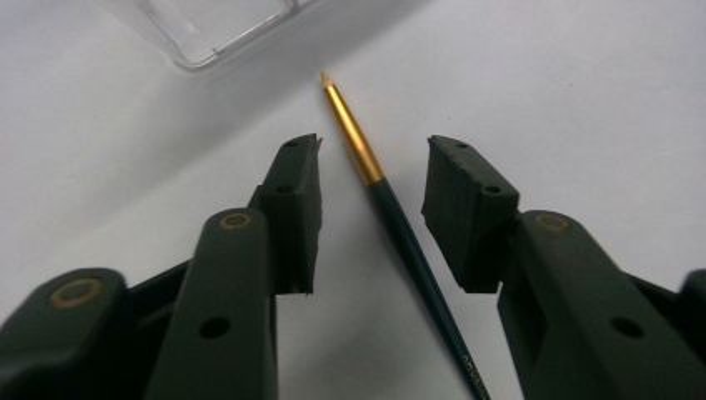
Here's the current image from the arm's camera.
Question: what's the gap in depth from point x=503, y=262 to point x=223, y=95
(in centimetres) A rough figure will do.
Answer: 4 centimetres

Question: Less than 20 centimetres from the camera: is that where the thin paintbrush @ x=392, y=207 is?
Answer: yes

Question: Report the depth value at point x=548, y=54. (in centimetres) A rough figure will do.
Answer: 13 centimetres

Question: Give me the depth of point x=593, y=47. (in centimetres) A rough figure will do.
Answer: 13 centimetres

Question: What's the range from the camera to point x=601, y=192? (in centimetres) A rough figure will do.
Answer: 14 centimetres

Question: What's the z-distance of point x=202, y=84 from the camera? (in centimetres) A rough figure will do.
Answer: 12 centimetres

